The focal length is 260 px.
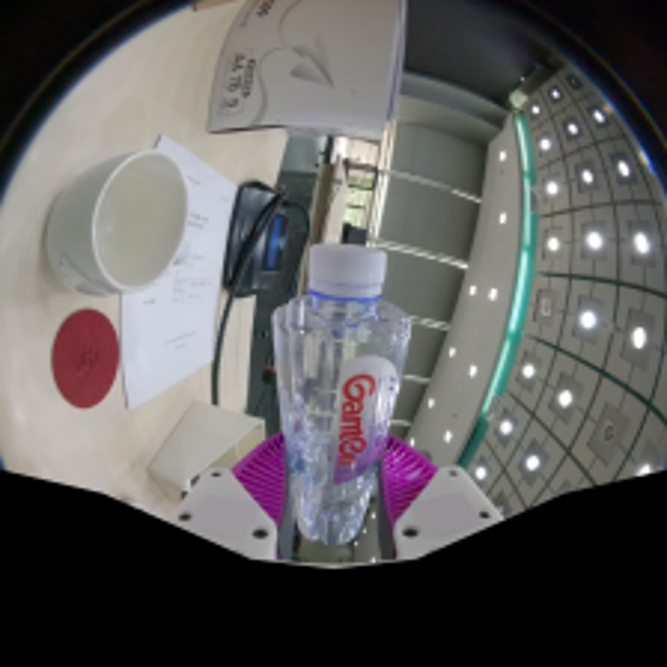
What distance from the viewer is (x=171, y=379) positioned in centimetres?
29.3

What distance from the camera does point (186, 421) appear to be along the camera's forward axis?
0.32m

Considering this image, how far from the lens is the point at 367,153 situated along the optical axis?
12.751ft

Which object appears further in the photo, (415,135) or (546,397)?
(415,135)

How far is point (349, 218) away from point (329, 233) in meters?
3.22

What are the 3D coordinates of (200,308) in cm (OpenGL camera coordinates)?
(-19.8, 3.5, -34.7)

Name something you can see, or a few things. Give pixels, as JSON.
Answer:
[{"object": "bottle", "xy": [337, 403]}, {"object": "table", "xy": [87, 448]}]

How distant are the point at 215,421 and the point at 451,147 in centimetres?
540.9

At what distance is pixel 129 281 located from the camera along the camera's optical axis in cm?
10.8

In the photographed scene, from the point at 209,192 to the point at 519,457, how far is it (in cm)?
309.9

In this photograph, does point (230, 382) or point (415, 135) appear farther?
point (415, 135)

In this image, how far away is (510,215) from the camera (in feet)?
9.40

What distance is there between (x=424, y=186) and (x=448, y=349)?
3217 millimetres

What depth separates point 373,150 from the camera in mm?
3851

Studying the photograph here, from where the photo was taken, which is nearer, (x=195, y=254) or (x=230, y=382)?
(x=195, y=254)

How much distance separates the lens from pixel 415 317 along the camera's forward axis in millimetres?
5090

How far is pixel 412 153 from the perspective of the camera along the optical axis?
12.363 feet

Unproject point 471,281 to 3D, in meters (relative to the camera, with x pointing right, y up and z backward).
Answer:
(2.503, 0.927, -4.235)
